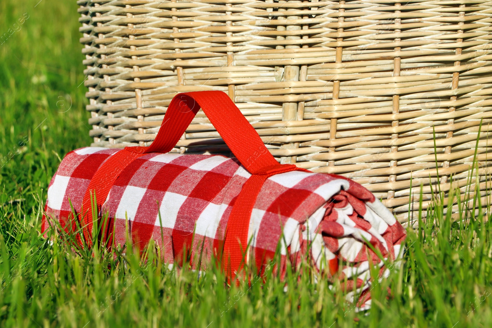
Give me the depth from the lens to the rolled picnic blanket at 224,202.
About 571mm from the camera.

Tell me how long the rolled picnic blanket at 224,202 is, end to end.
Best guess, 360mm.

